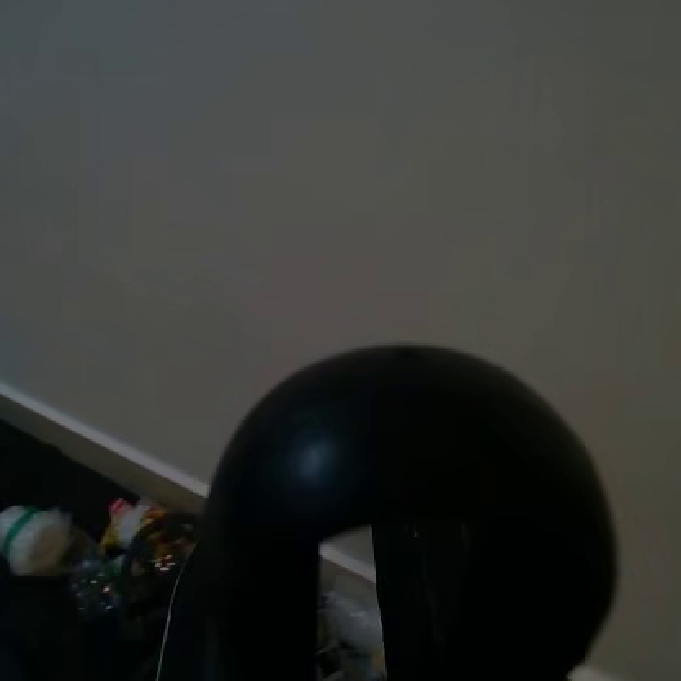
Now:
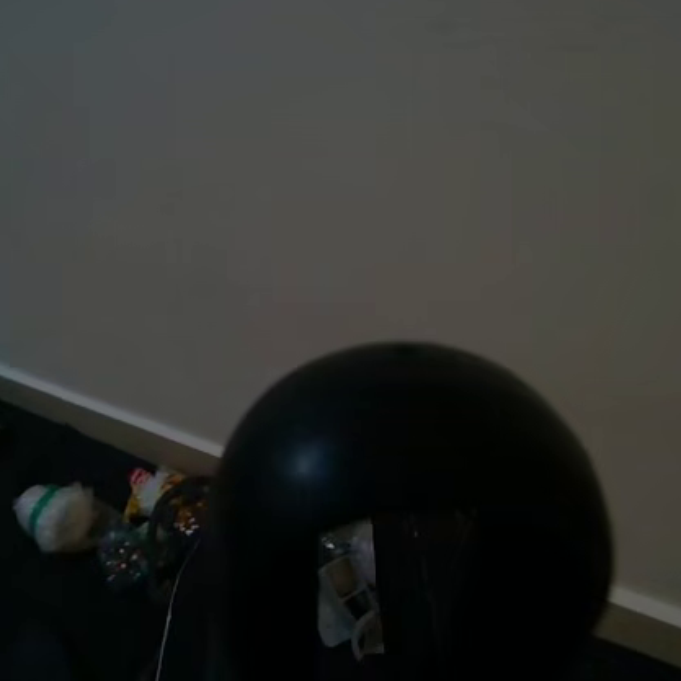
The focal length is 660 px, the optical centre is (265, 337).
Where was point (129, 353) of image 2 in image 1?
[122, 383]
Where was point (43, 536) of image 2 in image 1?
[16, 559]
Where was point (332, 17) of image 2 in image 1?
[354, 86]
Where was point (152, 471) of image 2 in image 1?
[133, 502]
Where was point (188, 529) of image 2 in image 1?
[164, 567]
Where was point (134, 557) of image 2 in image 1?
[106, 590]
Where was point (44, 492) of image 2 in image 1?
[23, 513]
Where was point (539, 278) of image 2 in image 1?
[537, 358]
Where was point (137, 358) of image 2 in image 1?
[130, 388]
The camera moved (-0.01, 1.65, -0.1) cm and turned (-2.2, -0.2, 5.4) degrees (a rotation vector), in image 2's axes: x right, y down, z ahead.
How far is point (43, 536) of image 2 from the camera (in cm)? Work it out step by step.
Same point in image 1: (16, 559)
Lens distortion: small
Without the rotation = (16, 559) rotated by (2.2, 0.2, -5.4) degrees = (42, 553)
Disparity in y = 553 - 536 = 17 px
Pixels from centre = 553 - 337 = 216 px
Depth = (focal length × move down - pixels from centre × move ahead) / disparity = (660 × 1.65 - 216 × (-0.1)) / 17 = (1089 - (-21.6)) / 17 = 1110.6 / 17 = 65.3 cm
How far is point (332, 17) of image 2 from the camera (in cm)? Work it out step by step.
Same point in image 1: (354, 86)
Lens distortion: small
Without the rotation = (354, 86) rotated by (2.2, 0.2, -5.4) degrees = (332, 49)
Disparity in y = 49 - 17 = 32 px
Pixels from centre = 49 - 337 = -288 px
Depth = (focal length × move down - pixels from centre × move ahead) / disparity = (660 × 1.65 - (-288) × (-0.1)) / 32 = (1089 - 28.8) / 32 = 1060.2 / 32 = 33.1 cm
